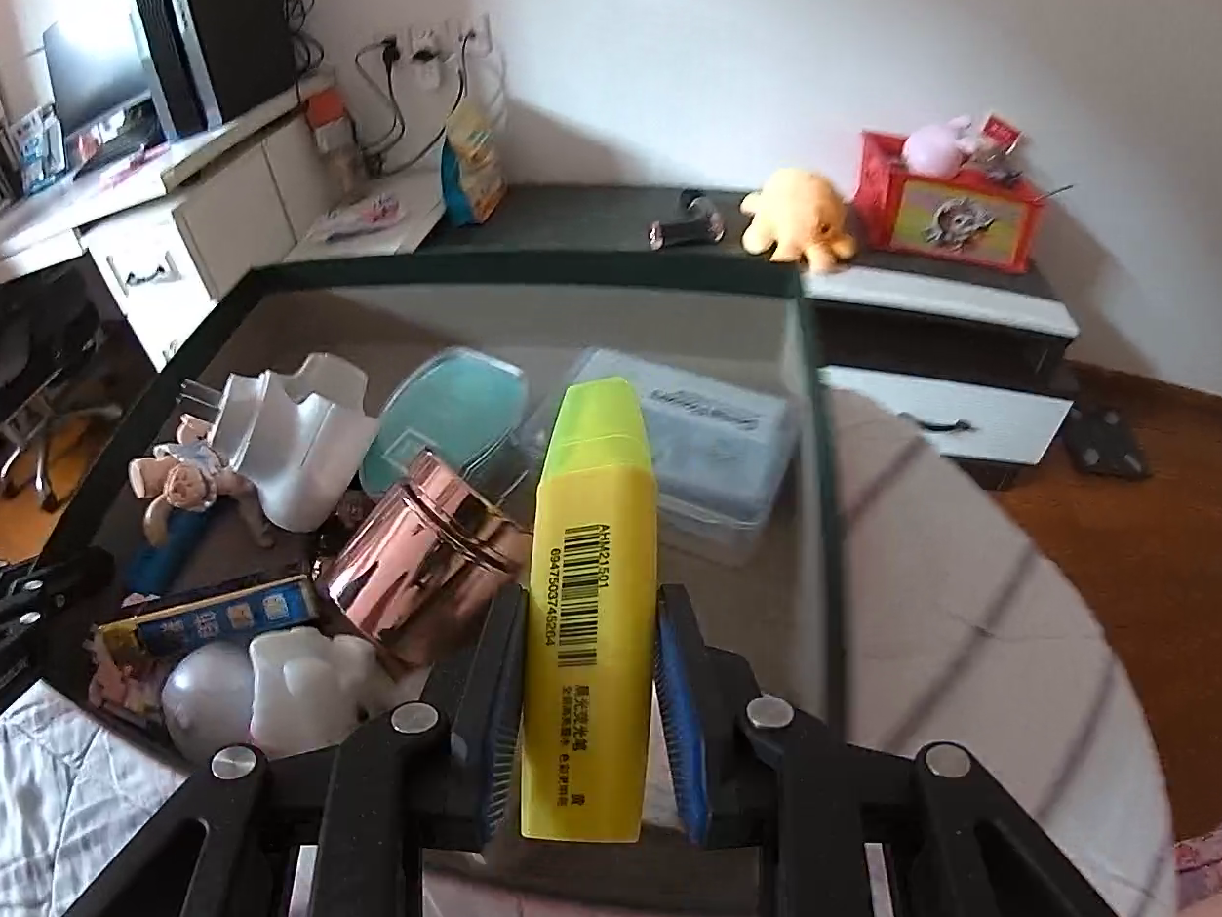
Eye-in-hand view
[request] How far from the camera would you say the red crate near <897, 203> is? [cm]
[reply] Somewhere near 86.6 cm.
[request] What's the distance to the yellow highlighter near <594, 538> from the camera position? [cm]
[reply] It's roughly 11.2 cm from the lens.
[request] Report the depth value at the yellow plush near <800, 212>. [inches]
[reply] Close to 33.5 in.
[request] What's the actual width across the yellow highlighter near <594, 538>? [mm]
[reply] Around 23 mm, I'd say.
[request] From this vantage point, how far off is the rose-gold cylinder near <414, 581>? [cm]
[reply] I'd say 15.9 cm.
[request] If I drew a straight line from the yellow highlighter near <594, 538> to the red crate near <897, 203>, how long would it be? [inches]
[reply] About 40.4 in.
